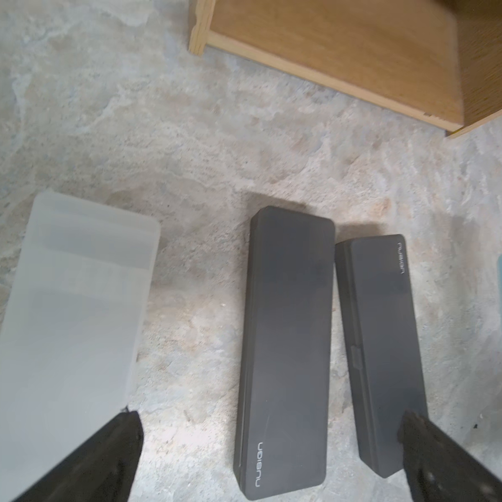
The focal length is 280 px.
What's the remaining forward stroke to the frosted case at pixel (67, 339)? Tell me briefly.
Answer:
Looks like 2.3 inches.
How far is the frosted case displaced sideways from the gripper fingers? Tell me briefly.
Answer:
Something like 4.5 inches left.
